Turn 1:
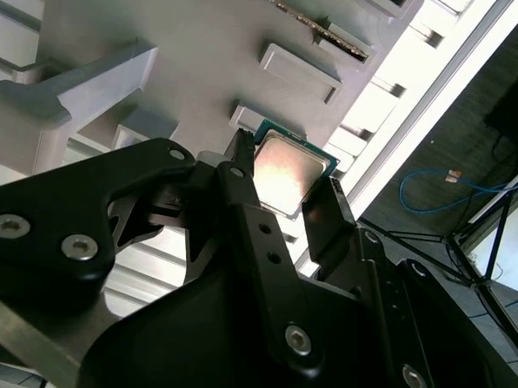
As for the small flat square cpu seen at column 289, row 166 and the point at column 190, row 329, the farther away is the small flat square cpu seen at column 289, row 166.
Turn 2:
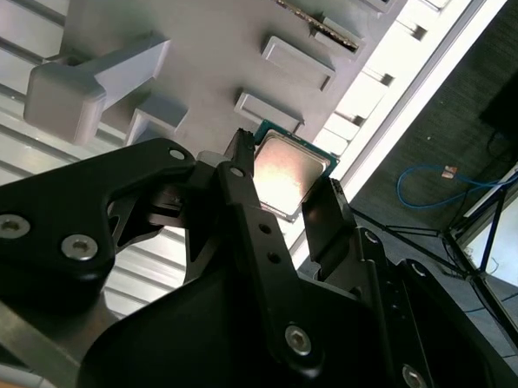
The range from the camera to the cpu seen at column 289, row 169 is 14.7 cm.
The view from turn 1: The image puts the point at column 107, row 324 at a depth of 6.5 cm.
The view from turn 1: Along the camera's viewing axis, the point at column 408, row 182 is 124.8 cm out.
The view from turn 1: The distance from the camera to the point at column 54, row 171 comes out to 7.9 cm.
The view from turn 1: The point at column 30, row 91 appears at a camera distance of 12.8 cm.
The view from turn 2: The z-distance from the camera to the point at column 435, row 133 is 117.5 cm.
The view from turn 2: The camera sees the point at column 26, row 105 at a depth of 15.2 cm.
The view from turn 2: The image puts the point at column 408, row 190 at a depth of 130.3 cm.
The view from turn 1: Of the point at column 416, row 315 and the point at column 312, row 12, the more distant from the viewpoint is the point at column 312, row 12.
